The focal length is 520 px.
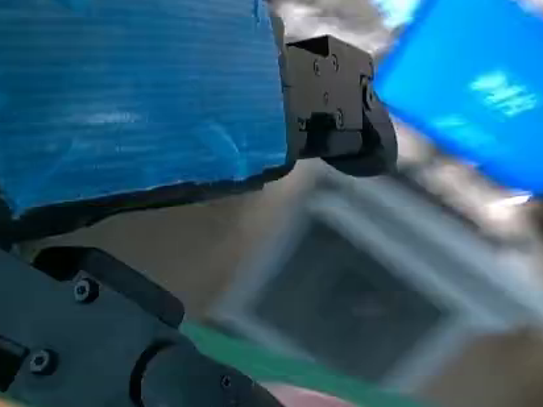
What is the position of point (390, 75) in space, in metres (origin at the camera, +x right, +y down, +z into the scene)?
(0.273, -0.290, 1.199)

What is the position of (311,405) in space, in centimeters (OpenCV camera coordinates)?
(2.6, 12.9, 32.0)

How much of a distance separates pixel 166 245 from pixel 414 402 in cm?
129.6

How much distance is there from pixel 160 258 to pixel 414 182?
2.837 feet

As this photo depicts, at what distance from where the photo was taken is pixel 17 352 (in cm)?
7.6

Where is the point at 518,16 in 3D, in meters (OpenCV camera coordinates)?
(0.538, -0.406, 1.137)

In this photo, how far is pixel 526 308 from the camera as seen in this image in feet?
3.589

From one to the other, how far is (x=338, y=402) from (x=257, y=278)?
1070 mm

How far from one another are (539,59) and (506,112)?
129mm

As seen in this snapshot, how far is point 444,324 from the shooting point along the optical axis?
1.251 metres

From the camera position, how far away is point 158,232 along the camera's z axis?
70.30 inches

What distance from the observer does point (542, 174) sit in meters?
1.243

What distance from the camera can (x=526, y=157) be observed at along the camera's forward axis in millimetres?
1232

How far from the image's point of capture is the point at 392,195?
110.5 centimetres

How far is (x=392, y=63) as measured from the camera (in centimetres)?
119.7

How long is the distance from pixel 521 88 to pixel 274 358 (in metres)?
0.985

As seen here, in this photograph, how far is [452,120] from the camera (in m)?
1.213
